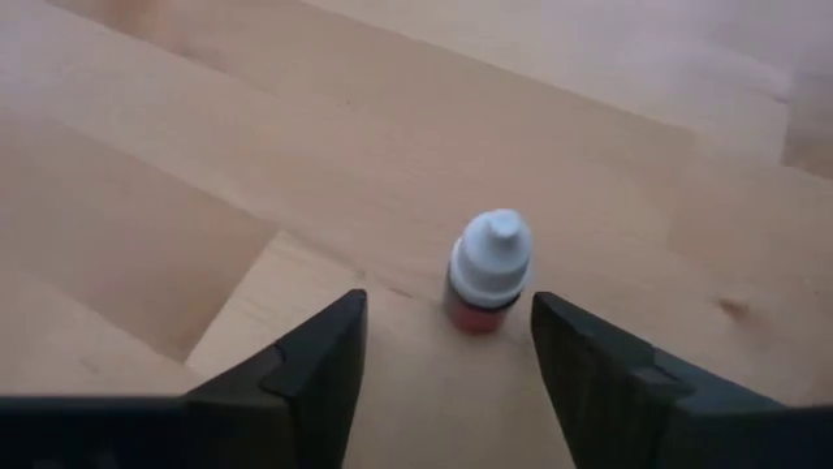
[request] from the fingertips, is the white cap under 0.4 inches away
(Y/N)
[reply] N.
